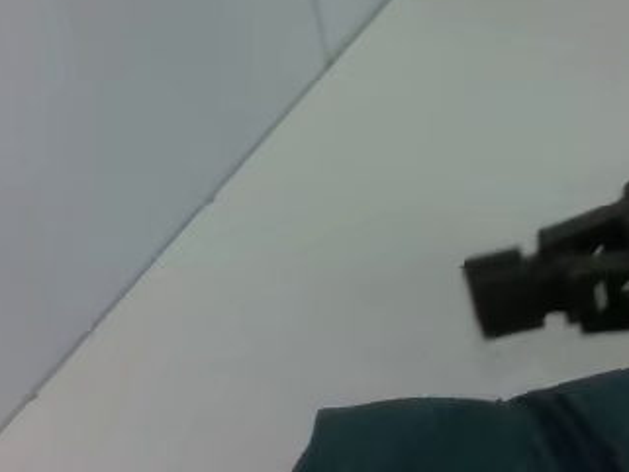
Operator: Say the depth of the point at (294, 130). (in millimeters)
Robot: 596
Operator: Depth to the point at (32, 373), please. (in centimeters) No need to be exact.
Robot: 50
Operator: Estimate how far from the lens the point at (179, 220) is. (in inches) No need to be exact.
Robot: 22
